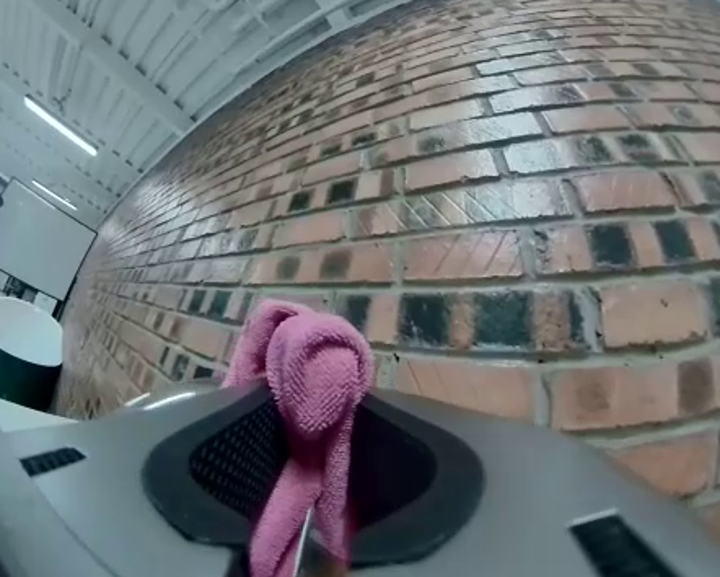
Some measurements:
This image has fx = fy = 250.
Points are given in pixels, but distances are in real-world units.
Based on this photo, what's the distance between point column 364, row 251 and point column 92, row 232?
About 325.7 cm, straight-line.
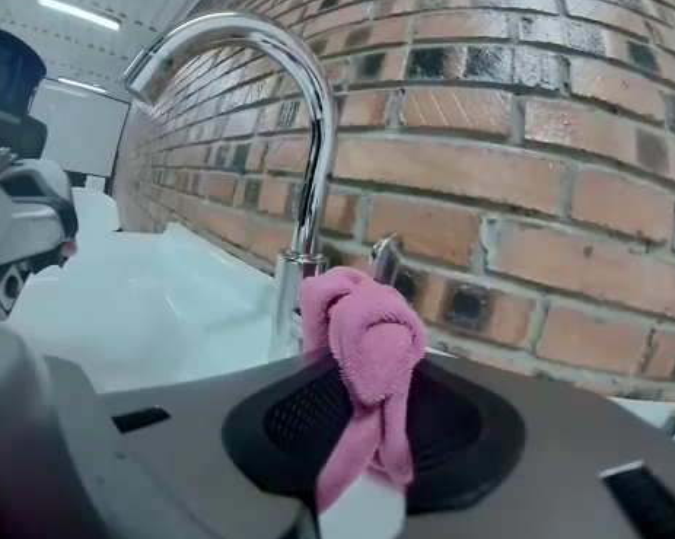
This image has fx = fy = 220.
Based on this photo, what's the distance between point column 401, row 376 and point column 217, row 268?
About 35.2 cm, straight-line.
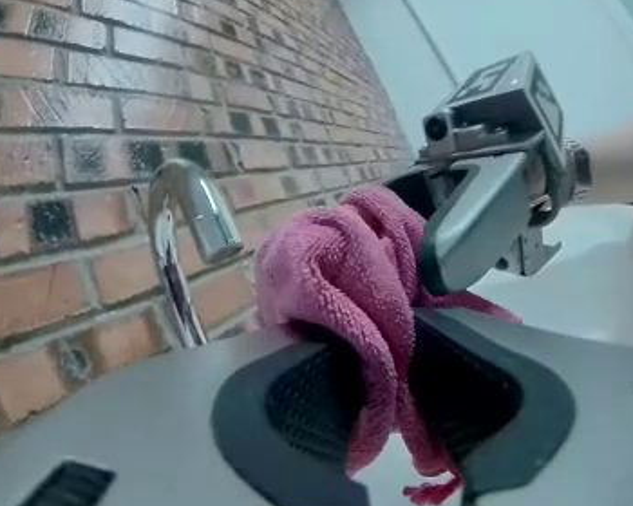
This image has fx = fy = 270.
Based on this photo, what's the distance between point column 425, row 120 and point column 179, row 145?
About 32.5 cm, straight-line.
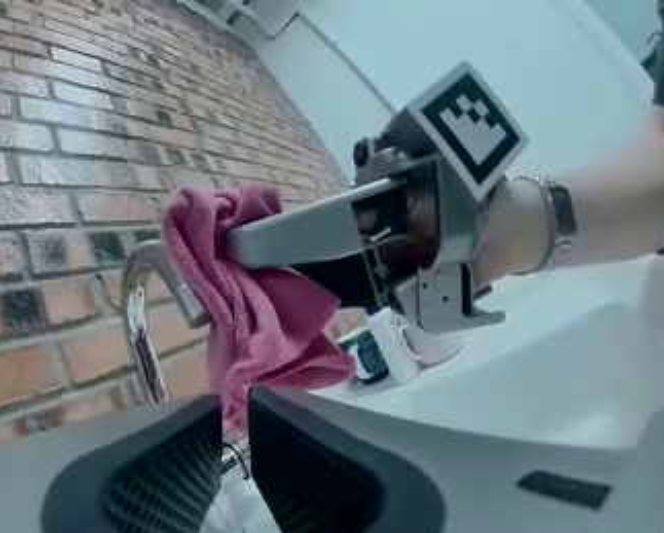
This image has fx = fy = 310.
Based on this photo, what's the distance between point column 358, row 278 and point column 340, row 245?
About 4.6 cm, straight-line.
